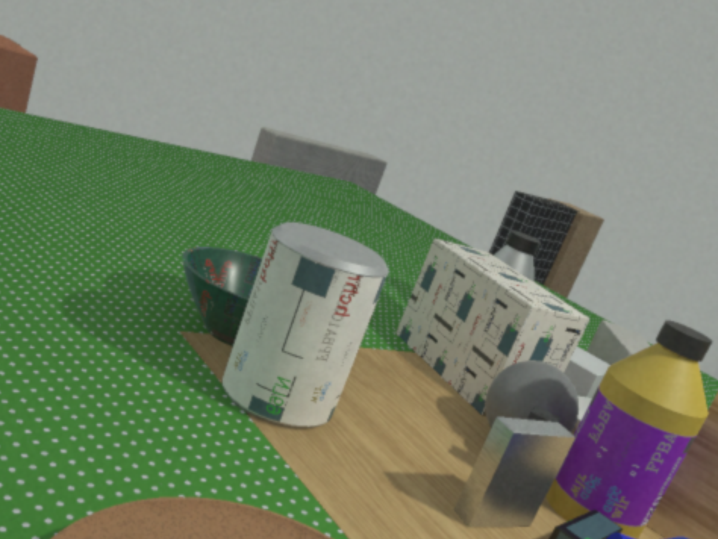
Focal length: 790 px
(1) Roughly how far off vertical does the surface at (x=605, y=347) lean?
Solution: 0 deg
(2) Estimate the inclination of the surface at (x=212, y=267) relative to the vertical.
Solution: 30 deg
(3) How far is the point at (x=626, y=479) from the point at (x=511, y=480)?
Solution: 8.3 cm
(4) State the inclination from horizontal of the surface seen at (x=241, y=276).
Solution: 59 deg
